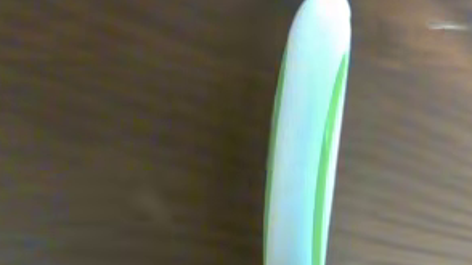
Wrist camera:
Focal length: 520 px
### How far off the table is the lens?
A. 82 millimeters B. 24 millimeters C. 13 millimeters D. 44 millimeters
A. 82 millimeters

